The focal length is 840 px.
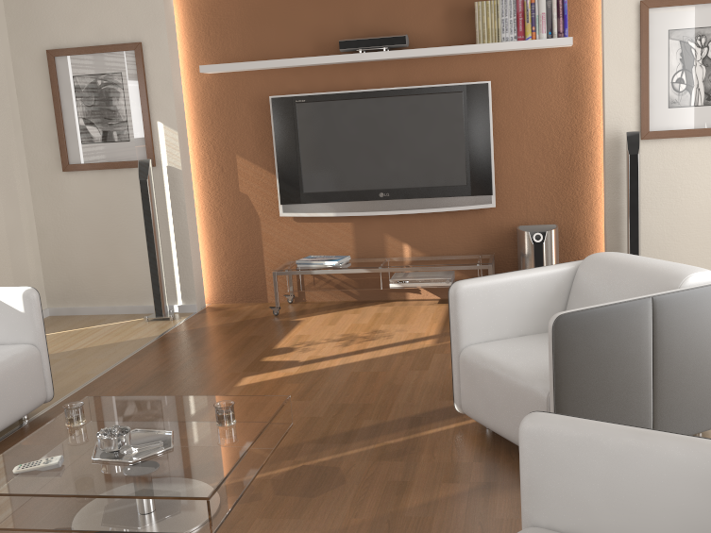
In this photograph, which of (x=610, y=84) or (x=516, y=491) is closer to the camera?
(x=516, y=491)

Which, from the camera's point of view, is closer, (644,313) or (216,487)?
(216,487)

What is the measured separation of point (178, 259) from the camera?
630cm

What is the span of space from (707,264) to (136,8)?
4.34 meters

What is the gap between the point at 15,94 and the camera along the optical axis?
6.29m

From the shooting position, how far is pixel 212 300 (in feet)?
21.6

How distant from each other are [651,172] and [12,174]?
4.54 m

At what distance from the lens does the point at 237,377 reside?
15.4ft

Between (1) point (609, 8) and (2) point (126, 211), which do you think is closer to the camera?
(1) point (609, 8)

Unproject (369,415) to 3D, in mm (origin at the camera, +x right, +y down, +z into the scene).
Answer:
(68, 705, 3953)

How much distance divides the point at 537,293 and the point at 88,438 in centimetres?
199

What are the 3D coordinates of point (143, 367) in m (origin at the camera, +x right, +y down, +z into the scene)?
(-1.25, 0.60, 5.02)

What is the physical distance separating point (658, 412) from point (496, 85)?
3.21m

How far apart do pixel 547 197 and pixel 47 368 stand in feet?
11.5

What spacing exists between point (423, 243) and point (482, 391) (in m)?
2.78

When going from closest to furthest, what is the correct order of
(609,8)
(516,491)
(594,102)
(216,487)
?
(216,487) < (516,491) < (609,8) < (594,102)

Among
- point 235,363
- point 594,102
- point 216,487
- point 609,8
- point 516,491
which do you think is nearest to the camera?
point 216,487

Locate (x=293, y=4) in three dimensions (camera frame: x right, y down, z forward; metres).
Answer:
(-0.44, -1.88, 6.01)

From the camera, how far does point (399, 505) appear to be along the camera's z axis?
9.98 ft

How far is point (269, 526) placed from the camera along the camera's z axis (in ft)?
9.71

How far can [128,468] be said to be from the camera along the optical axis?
2.81 m

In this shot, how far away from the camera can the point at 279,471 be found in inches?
134

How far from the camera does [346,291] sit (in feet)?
20.9
